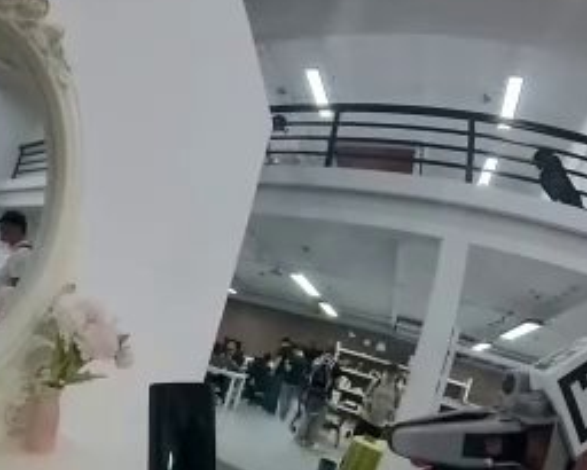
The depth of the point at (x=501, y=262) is 321.0cm.
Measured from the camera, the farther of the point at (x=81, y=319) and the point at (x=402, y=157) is the point at (x=402, y=157).
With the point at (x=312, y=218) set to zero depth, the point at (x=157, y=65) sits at -290.0cm.
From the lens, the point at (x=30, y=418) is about 41.7cm away.
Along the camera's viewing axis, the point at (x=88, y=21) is 55.7cm out.
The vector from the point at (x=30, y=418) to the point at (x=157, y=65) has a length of 80.2cm.
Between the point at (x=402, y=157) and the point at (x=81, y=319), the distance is 393.0cm.
